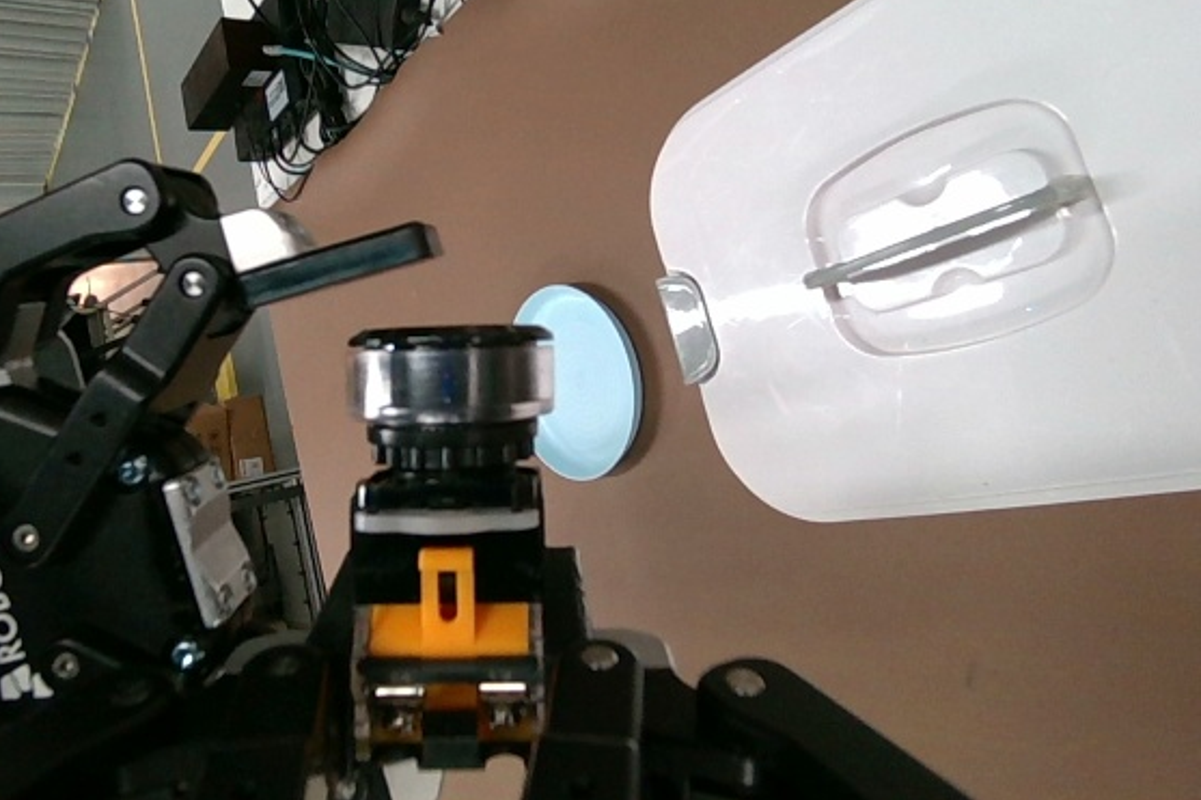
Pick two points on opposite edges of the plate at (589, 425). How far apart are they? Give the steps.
True size ≈ 17.8 cm
Edge pixels: (568, 285), (599, 476)
Size in pixels = √((599 - 568)² + (476 - 285)²) = 193 px
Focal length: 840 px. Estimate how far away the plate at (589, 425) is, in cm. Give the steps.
Distance = focal length · true size / size in pixels = 840 · 17.8 / 193 = 77.5 cm
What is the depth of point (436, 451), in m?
0.13
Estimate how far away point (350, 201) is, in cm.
114.4
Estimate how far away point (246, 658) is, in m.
0.13
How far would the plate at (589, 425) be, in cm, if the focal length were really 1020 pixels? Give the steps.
Distance = focal length · true size / size in pixels = 1020 · 17.8 / 193 = 94.1 cm
